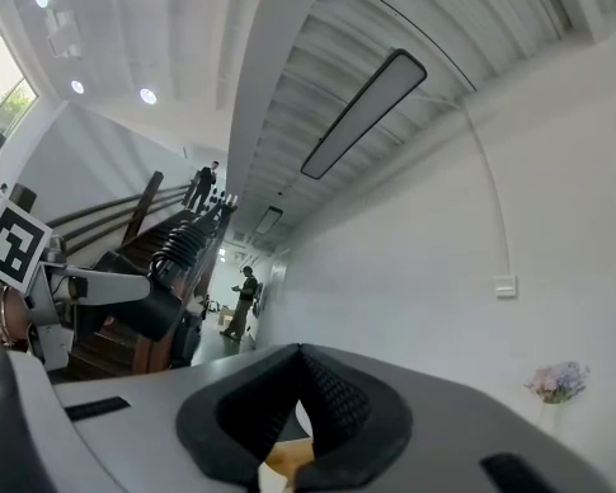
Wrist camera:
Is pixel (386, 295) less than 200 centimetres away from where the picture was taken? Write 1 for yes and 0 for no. 1
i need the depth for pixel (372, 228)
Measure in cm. It's roughly 158 centimetres from the lens.
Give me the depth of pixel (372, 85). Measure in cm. 82 centimetres or so.
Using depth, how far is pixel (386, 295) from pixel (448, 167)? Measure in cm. They're about 93 centimetres apart.
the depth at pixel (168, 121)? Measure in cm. Pixel (168, 121) sits about 412 centimetres away.
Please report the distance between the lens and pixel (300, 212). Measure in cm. It's roughly 321 centimetres from the lens.
